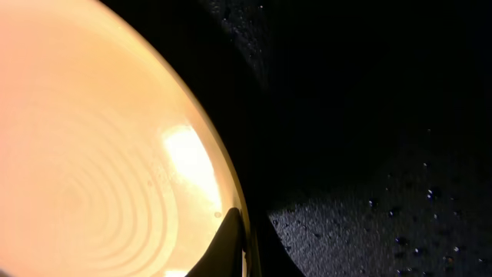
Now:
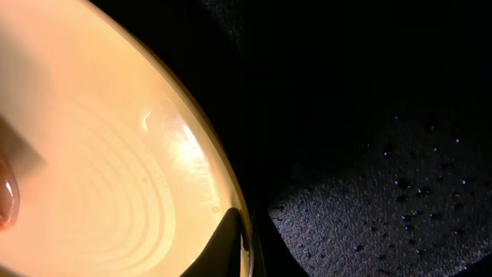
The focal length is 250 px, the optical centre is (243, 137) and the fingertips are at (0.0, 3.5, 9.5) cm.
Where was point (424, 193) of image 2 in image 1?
[420, 253]
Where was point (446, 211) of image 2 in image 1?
[438, 272]
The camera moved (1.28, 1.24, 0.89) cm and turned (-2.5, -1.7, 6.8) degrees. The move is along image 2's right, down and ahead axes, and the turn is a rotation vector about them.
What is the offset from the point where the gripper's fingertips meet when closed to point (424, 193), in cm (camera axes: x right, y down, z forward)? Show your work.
Same point in image 1: (420, 253)
Lens distortion: small
Without the rotation = (420, 253) rotated by (2.5, 1.7, -6.8) degrees = (440, 220)
Shift in y = 220 - 193 = 27 px
Pixels from centre = 220 - 137 = 83 px
Depth = (focal length * move down - pixels from centre * move ahead) / shift = (250 * 1.24 - 83 * 0.89) / 27 = (310 - 73.87) / 27 = 236.13 / 27 = 8.7 cm
Right of the camera = (x - centre x) * depth / focal length = (424 - 243) * 8.7 / 250 = 6.3 cm
Down from the camera = (y - centre y) * depth / focal length = (193 - 137) * 8.7 / 250 = 1.9 cm
From the fingertips = (right, down, depth) - fingertips = (6.3, 1.9, 8.7) - (0.0, 3.5, 9.5) = (6.3, -1.6, -0.8) cm
Between the fingers? no
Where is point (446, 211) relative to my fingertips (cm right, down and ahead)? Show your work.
Same point in image 1: (438, 272)
Lens distortion: small
Without the rotation = (438, 272) rotated by (2.5, 1.7, -6.8) degrees = (460, 237)
Shift in y = 237 - 211 = 26 px
Pixels from centre = 237 - 137 = 100 px
Depth = (focal length * move down - pixels from centre * move ahead) / shift = (250 * 1.24 - 100 * 0.89) / 26 = (310 - 89) / 26 = 221 / 26 = 8.5 cm
Right of the camera = (x - centre x) * depth / focal length = (446 - 243) * 8.5 / 250 = 6.9 cm
Down from the camera = (y - centre y) * depth / focal length = (211 - 137) * 8.5 / 250 = 2.5 cm
From the fingertips = (right, down, depth) - fingertips = (6.9, 2.5, 8.5) - (0.0, 3.5, 9.5) = (6.9, -1.0, -1.0) cm
Between the fingers? no
